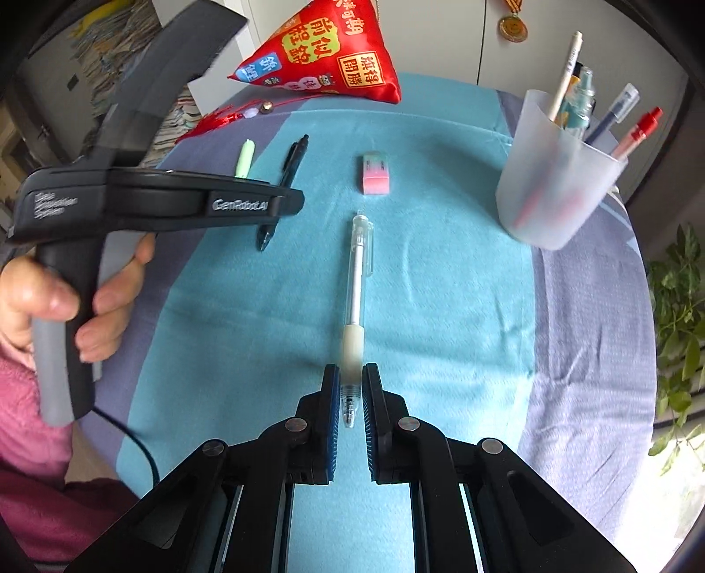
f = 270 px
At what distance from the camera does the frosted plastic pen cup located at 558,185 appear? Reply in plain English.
The range from the camera to the frosted plastic pen cup located at 558,185 is 4.4 inches.
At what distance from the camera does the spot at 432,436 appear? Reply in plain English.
The range from the camera to the spot at 432,436 is 2.8 inches.
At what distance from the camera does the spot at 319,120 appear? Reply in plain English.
The range from the camera to the spot at 319,120 is 9.7 inches.
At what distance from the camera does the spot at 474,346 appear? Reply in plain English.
The range from the camera to the spot at 474,346 is 5.4 inches.
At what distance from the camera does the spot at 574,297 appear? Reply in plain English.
The range from the camera to the spot at 574,297 is 5.6 inches.
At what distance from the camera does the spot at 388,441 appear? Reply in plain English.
The range from the camera to the spot at 388,441 is 2.9 inches.
